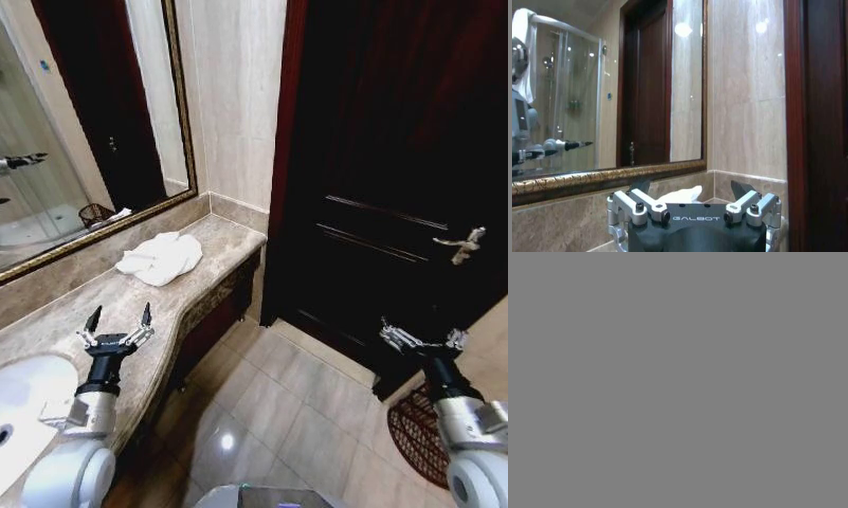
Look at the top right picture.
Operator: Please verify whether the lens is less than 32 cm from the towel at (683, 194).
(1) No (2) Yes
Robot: 1
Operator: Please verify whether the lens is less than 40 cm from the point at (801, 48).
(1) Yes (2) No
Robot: 2
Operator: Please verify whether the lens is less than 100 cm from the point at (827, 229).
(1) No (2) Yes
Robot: 2
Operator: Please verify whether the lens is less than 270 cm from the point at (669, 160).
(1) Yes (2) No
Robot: 1
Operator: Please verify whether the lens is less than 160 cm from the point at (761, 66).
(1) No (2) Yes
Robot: 2
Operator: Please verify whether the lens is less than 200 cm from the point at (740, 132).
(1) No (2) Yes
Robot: 2
